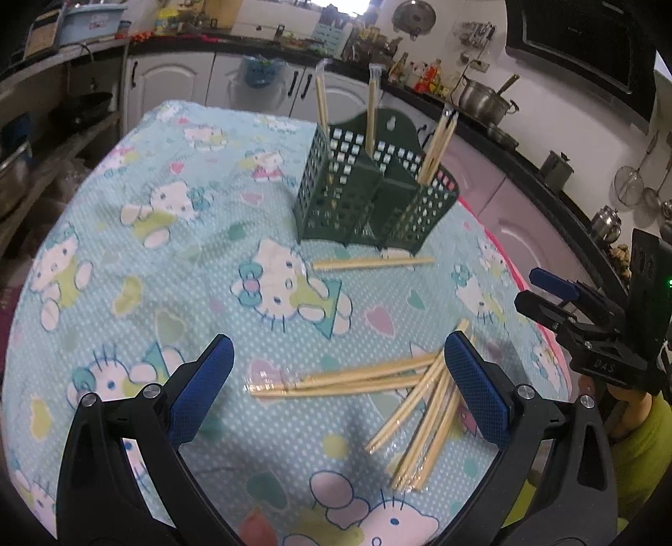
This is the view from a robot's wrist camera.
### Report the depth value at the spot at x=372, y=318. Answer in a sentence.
The camera is separated from the spot at x=372, y=318 by 9.8 in.

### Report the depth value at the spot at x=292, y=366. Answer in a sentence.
The camera is separated from the spot at x=292, y=366 by 7.5 in.

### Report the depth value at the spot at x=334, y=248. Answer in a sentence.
The camera is separated from the spot at x=334, y=248 by 11.9 in.

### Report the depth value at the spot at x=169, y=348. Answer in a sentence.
The camera is separated from the spot at x=169, y=348 by 6.2 in.

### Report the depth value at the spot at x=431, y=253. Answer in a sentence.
The camera is separated from the spot at x=431, y=253 by 14.6 in.

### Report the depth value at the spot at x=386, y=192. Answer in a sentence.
The camera is separated from the spot at x=386, y=192 by 10.4 in.

